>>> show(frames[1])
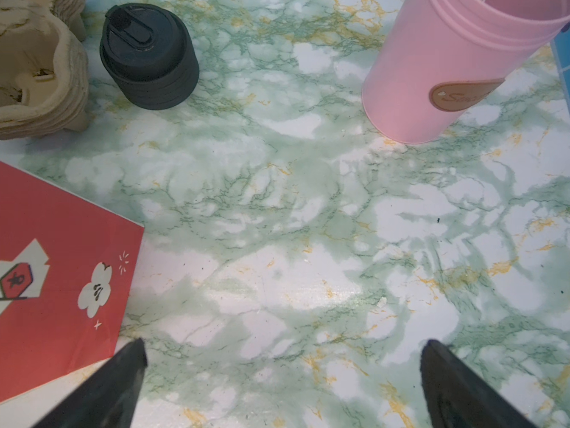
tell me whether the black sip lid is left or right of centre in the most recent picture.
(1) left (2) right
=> (1) left
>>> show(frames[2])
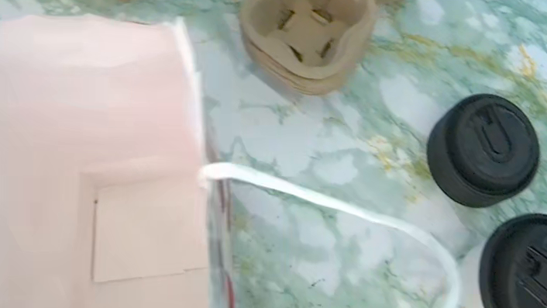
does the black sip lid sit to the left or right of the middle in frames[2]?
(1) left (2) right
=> (2) right
